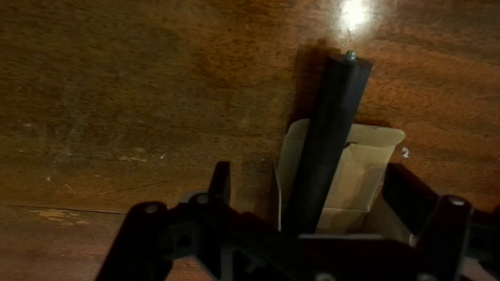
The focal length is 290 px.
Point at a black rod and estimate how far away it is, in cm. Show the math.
Location: (327, 144)
Edges: (305, 139), (342, 151)
Size in pixels = √((342 - 305)² + (151 - 139)²) = 39 px
Actual size ≈ 2.4 cm
Depth = focal length · actual size / size in pixels = 290 · 2.4 / 39 = 17.8 cm
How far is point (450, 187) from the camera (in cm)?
24.5
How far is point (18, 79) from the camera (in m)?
0.177
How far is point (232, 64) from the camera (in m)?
0.181
